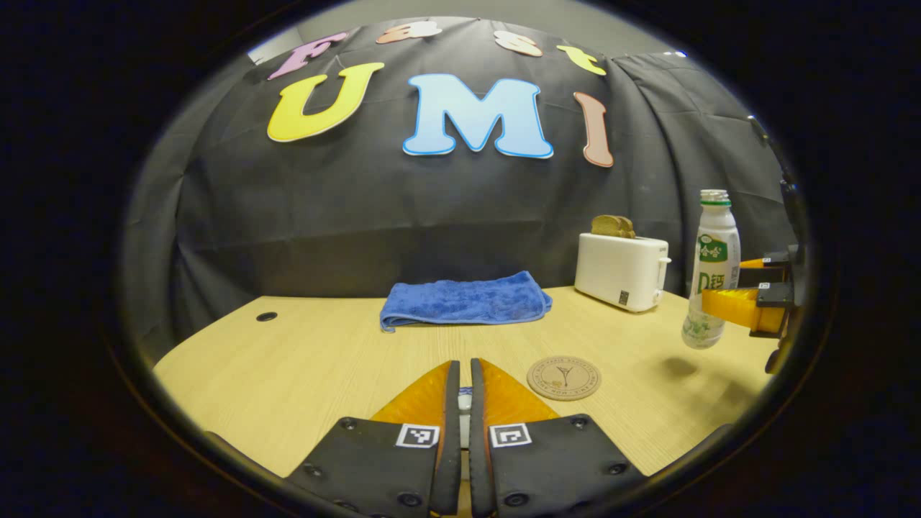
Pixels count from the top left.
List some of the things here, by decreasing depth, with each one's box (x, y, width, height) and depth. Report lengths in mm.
- brown letter I: [573, 92, 41, 76], 538 mm
- blue letter M: [403, 74, 150, 84], 485 mm
- blue towel: [381, 271, 171, 61], 464 mm
- white toaster: [575, 233, 96, 79], 376 mm
- round brown coaster: [527, 356, 74, 45], 228 mm

